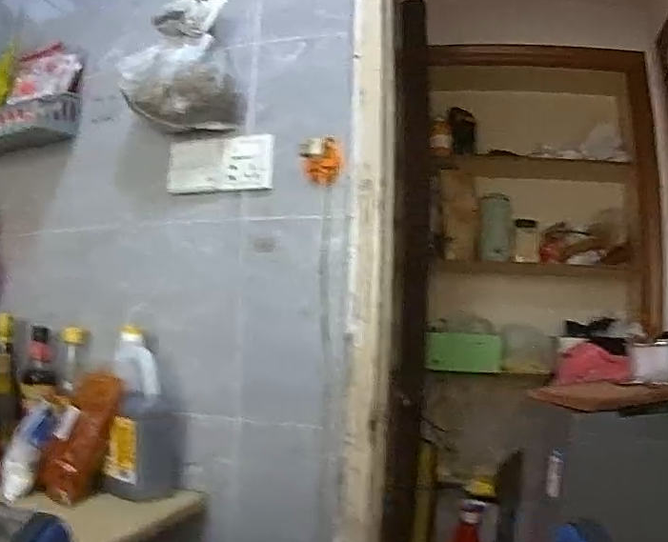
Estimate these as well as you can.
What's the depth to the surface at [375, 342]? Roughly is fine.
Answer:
81 cm
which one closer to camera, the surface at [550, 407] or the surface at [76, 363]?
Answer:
the surface at [76, 363]
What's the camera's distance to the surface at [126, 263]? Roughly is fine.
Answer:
89 cm
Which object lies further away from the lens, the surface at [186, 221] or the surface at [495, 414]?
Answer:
the surface at [495, 414]
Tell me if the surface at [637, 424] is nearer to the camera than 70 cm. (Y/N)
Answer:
N
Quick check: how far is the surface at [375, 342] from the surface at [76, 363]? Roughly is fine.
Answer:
48 cm
